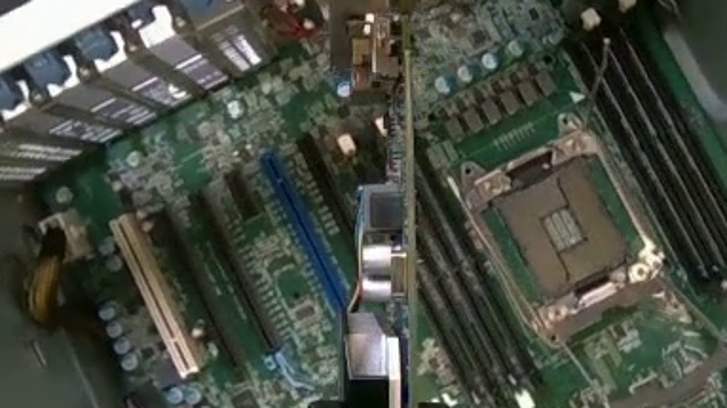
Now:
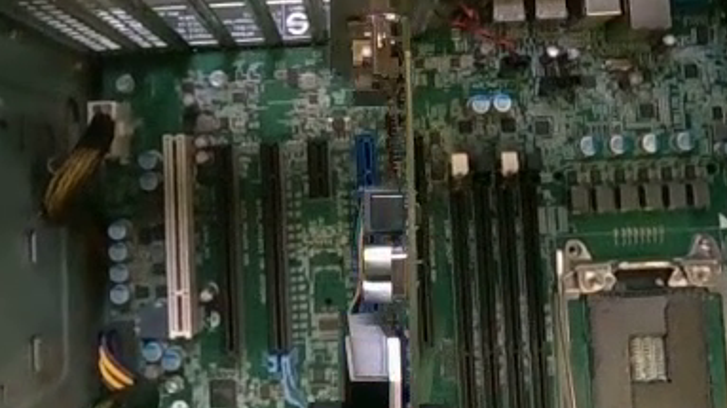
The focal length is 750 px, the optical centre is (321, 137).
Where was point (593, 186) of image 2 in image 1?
[461, 114]
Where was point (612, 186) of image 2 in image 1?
[475, 108]
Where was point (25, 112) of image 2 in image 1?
out of view
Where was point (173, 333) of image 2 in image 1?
[183, 373]
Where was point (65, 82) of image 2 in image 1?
[14, 215]
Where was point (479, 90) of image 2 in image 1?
[340, 78]
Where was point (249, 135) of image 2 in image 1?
[178, 192]
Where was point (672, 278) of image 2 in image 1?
[554, 158]
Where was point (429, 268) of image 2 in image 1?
hidden
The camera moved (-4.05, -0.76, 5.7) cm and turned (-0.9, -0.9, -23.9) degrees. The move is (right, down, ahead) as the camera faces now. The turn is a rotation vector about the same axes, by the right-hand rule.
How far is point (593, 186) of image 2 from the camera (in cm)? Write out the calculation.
In image 1: (461, 114)
Lens distortion: small
Without the rotation = (461, 114) rotated by (0.9, 0.9, 23.9) degrees = (473, 164)
Shift in x = 473 - 593 = -120 px
Pixels from centre = 473 - 321 = 152 px
Depth = (focal length · move right - pixels from centre · move ahead) / shift = (750 · (-4.05) - 152 · 5.7) / (-120) = (-3037.5 - 866.4) / (-120) = -3903.9 / (-120) = 32.5 cm
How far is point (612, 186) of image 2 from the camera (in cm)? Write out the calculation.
In image 1: (475, 108)
Lens distortion: small
Without the rotation = (475, 108) rotated by (0.9, 0.9, 23.9) degrees = (488, 164)
Shift in x = 488 - 612 = -124 px
Pixels from centre = 488 - 321 = 167 px
Depth = (focal length · move right - pixels from centre · move ahead) / shift = (750 · (-4.05) - 167 · 5.7) / (-124) = (-3037.5 - 951.9) / (-124) = -3989.4 / (-124) = 32.2 cm
